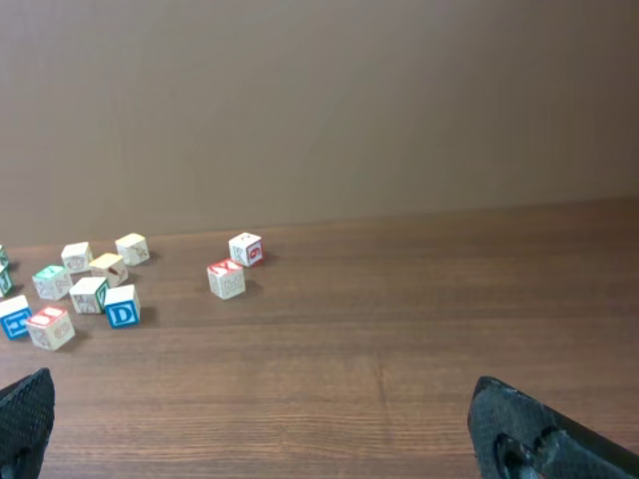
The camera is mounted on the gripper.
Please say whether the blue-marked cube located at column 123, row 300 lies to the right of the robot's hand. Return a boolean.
false
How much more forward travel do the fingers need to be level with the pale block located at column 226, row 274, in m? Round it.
0.33 m
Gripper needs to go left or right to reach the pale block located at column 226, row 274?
left
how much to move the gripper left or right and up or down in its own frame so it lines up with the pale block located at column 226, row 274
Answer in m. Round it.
0.04 m to the left, then 0.16 m down
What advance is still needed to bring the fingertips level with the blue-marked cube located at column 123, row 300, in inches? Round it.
12 in
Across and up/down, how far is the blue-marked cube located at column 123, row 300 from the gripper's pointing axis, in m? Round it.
0.14 m to the left, then 0.17 m down
